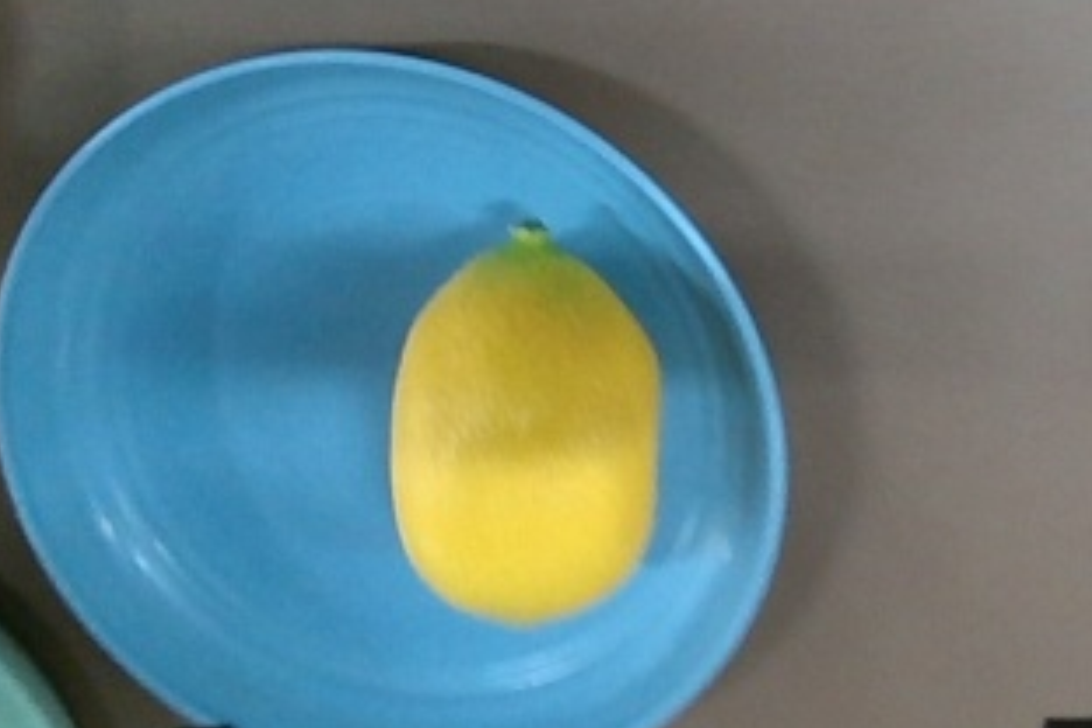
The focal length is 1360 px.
<question>If this photo were printed and then turned round through a full circle, which side would the blue plate @ x=218, y=278 be on, left or right? Answer in JSON.</question>
<answer>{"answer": "left"}</answer>
<question>If this photo were printed as a transparency, would the blue plate @ x=218, y=278 appear on the right or left when viewed face-up? Answer in JSON.</question>
<answer>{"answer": "left"}</answer>
